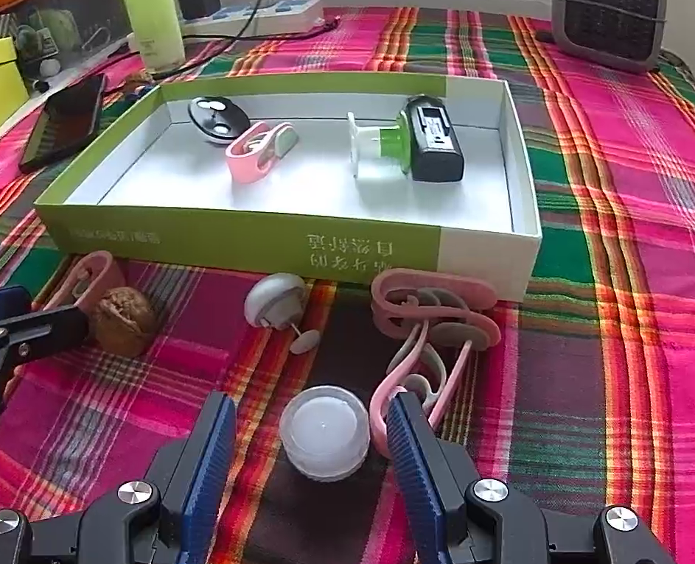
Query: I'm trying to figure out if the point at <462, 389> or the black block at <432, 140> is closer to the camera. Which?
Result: the point at <462, 389>
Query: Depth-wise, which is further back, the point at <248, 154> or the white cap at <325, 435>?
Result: the point at <248, 154>
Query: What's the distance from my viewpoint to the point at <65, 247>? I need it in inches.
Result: 8.4 inches
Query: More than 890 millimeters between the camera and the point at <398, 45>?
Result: no
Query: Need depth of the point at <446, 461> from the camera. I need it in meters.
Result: 0.089 meters
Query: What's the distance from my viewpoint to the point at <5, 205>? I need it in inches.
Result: 10.8 inches
